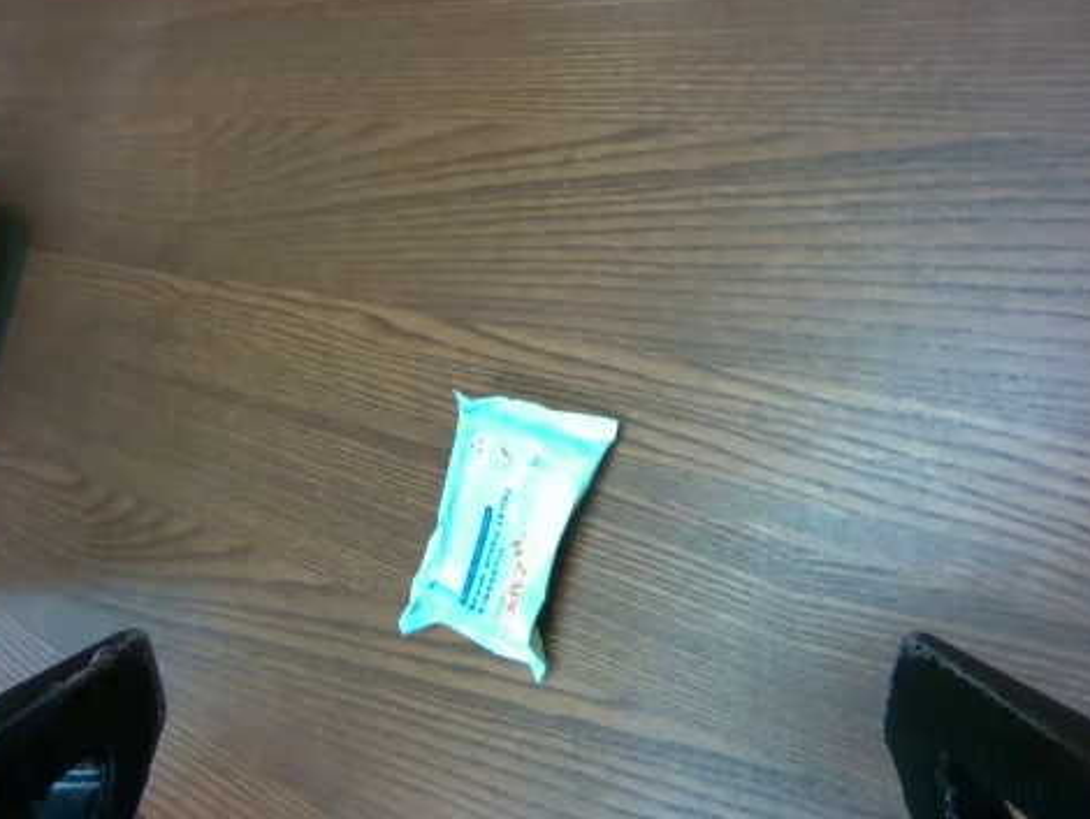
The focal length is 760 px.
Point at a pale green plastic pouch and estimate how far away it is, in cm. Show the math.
Pixel: (529, 448)
Opposite edges: (470, 636), (539, 407)
Size in the image = √((539 - 470)² + (636 - 407)²) = 239 px
True size ≈ 11.7 cm
Depth = focal length × true size / size in the image = 760 × 11.7 / 239 = 37.2 cm
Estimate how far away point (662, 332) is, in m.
0.375
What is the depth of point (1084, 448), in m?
0.290
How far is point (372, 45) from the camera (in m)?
0.500
